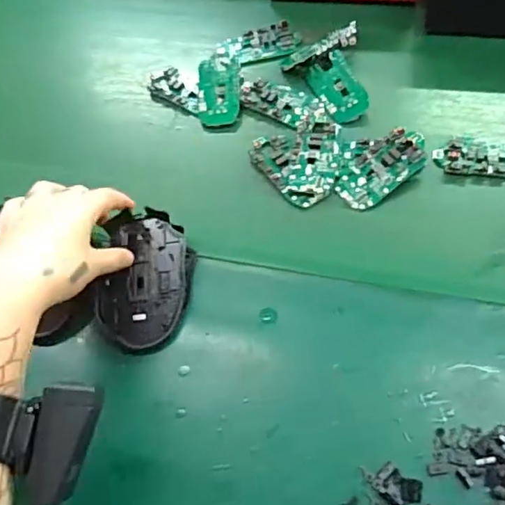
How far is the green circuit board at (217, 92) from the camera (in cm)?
60.2
